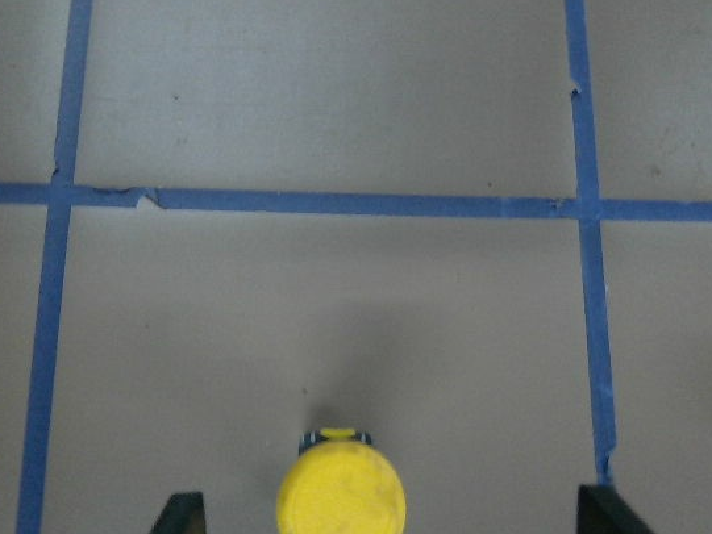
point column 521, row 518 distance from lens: 25.2 centimetres.
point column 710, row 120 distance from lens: 29.7 centimetres.
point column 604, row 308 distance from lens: 27.4 centimetres.
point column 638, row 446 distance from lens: 26.1 centimetres.
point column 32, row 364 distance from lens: 25.5 centimetres.
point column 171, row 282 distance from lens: 26.7 centimetres.
